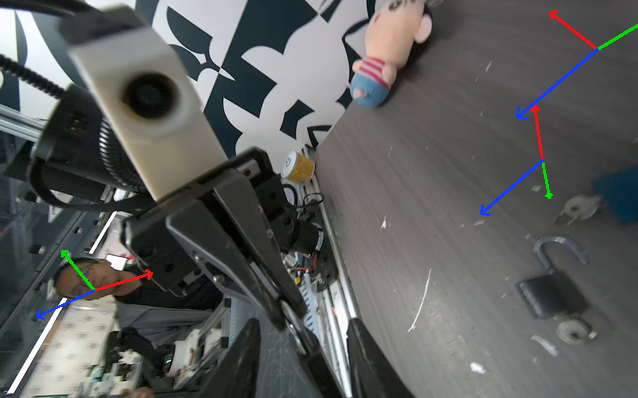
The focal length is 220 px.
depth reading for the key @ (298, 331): 0.08 m
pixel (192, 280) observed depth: 0.16 m
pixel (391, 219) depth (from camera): 0.35 m
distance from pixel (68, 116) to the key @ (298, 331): 0.19 m
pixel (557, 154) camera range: 0.22 m
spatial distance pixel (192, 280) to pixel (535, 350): 0.29 m
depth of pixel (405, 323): 0.29 m
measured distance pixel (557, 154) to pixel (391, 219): 0.19 m
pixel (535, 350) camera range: 0.19 m
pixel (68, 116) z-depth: 0.14 m
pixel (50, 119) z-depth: 0.14 m
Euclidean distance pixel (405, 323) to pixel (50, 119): 0.38 m
